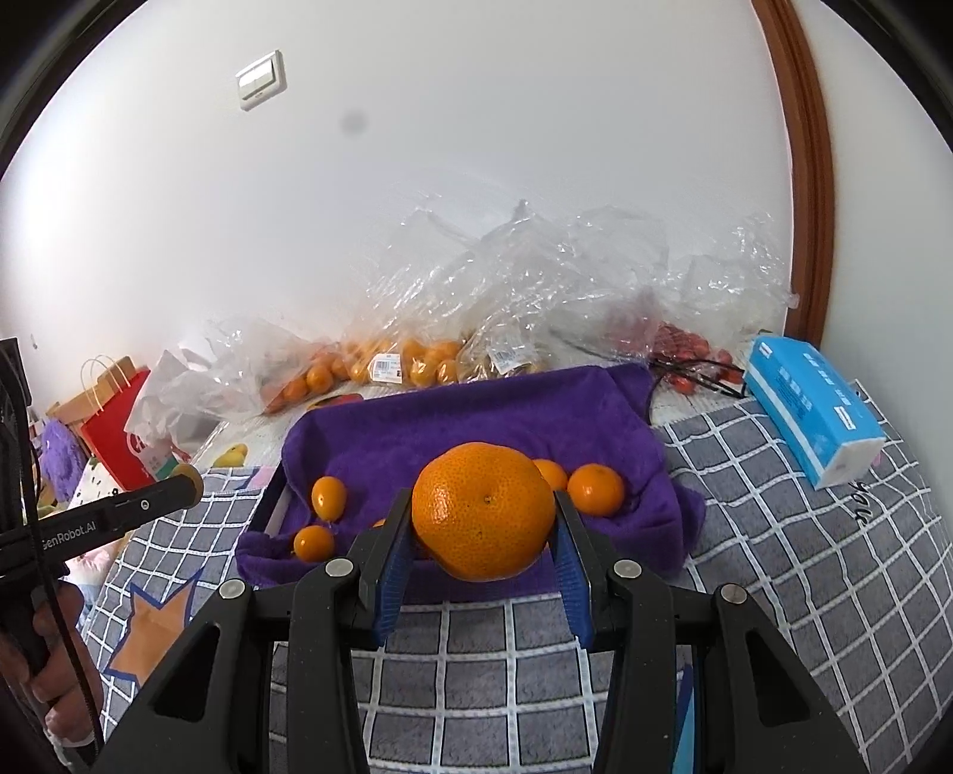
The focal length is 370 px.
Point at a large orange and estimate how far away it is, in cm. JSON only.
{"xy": [484, 506], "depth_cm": 9.7}
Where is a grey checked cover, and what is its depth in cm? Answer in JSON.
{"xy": [471, 689], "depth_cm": 16.7}
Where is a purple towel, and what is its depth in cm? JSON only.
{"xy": [573, 417], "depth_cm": 34.8}
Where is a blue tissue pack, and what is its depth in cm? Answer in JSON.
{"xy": [775, 377], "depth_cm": 26.0}
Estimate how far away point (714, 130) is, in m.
0.319
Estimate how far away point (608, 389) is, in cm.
32.7
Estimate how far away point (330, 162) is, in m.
0.396
